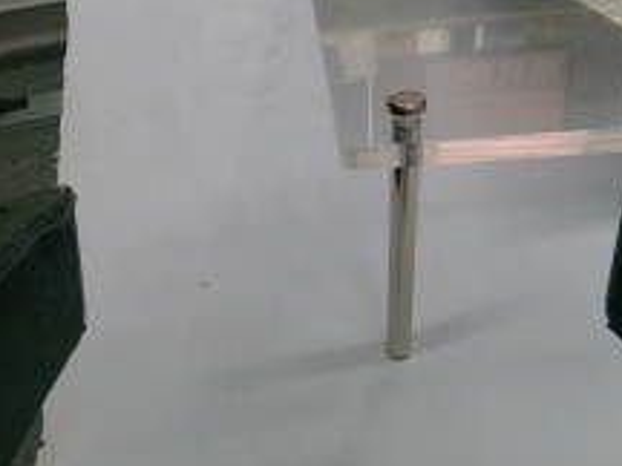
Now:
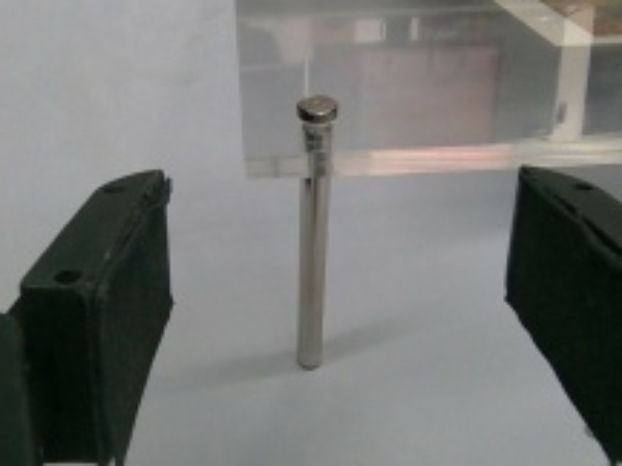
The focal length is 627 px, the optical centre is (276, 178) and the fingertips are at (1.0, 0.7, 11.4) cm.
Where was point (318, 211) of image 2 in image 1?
[407, 201]
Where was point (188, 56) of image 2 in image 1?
[267, 66]
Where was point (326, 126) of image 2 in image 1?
[414, 119]
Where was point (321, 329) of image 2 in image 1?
[410, 320]
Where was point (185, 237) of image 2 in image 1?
[272, 234]
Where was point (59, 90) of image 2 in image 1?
[147, 103]
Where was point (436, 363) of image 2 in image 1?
[527, 354]
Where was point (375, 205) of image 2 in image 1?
[458, 199]
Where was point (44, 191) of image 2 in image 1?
[139, 196]
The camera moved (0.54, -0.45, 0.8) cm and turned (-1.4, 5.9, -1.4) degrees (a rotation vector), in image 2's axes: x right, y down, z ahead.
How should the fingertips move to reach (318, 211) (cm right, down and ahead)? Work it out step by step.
In image 1: (407, 201)
Lens distortion: small
With the camera's turn undone = (407, 201) rotated by (1.4, -5.9, 1.4) degrees = (340, 188)
Disparity in y = 188 - 211 = -23 px
Pixels from centre = 188 - 178 = 10 px
Depth = (focal length * move down - pixels from centre * move ahead) / disparity = (627 * (-0.45) - 10 * 0.8) / (-23) = (-282.15 - 8) / (-23) = -290.15 / (-23) = 12.6 cm
Right of the camera = (x - centre x) * depth / focal length = (318 - 276) * 12.6 / 627 = 0.8 cm
Down from the camera = (y - centre y) * depth / focal length = (211 - 178) * 12.6 / 627 = 0.7 cm
From the fingertips = (right, down, depth) - fingertips = (0.8, 0.7, 12.6) - (1.0, 0.7, 11.4) = (-0.2, 0.0, 1.2) cm
Between the fingers? maybe
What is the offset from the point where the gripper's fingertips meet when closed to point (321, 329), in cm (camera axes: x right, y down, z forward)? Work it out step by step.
In image 1: (410, 320)
Lens distortion: small
With the camera's turn undone = (410, 320) rotated by (1.4, -5.9, 1.4) degrees = (340, 304)
Disparity in y = 304 - 329 = -25 px
Pixels from centre = 304 - 178 = 126 px
Depth = (focal length * move down - pixels from centre * move ahead) / disparity = (627 * (-0.45) - 126 * 0.8) / (-25) = (-282.15 - 100.8) / (-25) = -382.95 / (-25) = 15.3 cm
Right of the camera = (x - centre x) * depth / focal length = (321 - 276) * 15.3 / 627 = 1.1 cm
Down from the camera = (y - centre y) * depth / focal length = (329 - 178) * 15.3 / 627 = 3.7 cm
From the fingertips = (right, down, depth) - fingertips = (1.1, 3.7, 15.3) - (1.0, 0.7, 11.4) = (0.1, 3.0, 3.9) cm
Between the fingers? no
